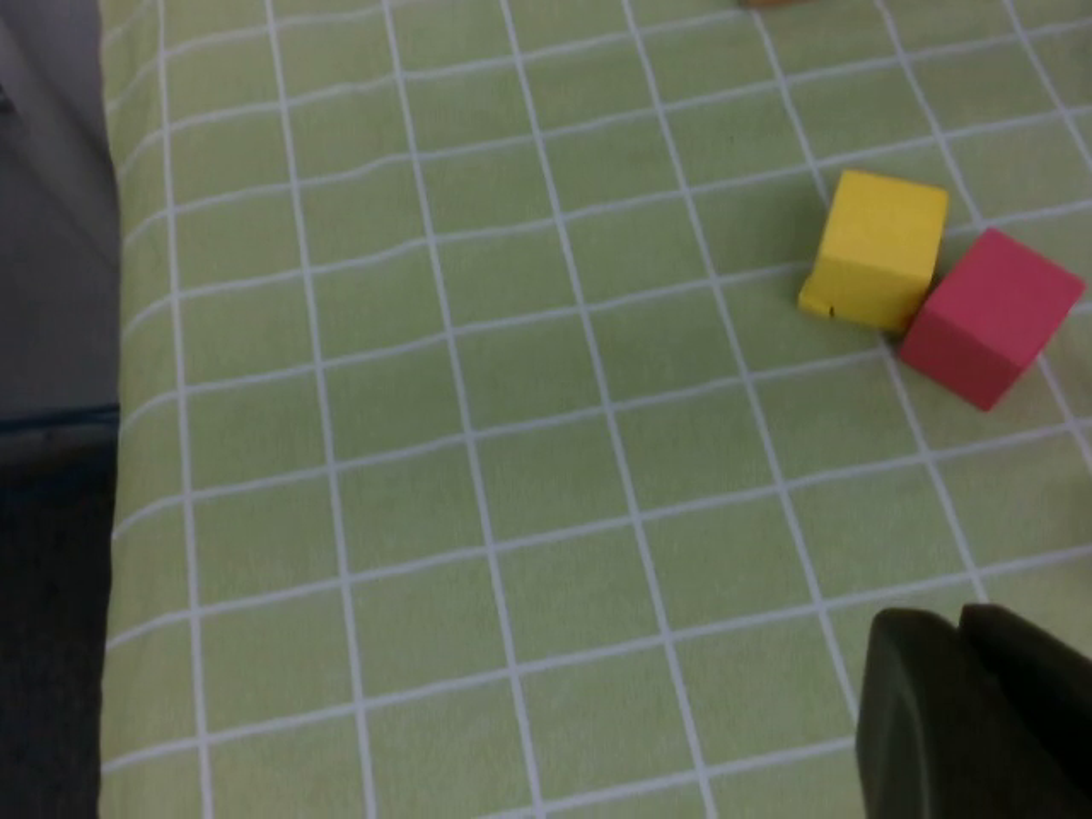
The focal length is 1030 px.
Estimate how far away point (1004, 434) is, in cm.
34.2
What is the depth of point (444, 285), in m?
0.385
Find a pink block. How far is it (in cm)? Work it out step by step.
Location: (995, 311)
Edges: (943, 382), (1035, 253)
Span in the image = sqrt((1035 - 943)^2 + (382 - 253)^2) = 158 px
True span ≈ 4.9 cm
Depth = focal length * true span / span in the image = 1030 * 4.9 / 158 = 31.9 cm
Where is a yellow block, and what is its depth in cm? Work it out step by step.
Location: (871, 277)
Edges: (854, 320), (901, 180)
Span in the image = sqrt((901 - 854)^2 + (320 - 180)^2) = 148 px
True span ≈ 4.9 cm
Depth = focal length * true span / span in the image = 1030 * 4.9 / 148 = 34.1 cm
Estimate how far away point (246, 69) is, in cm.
43.8
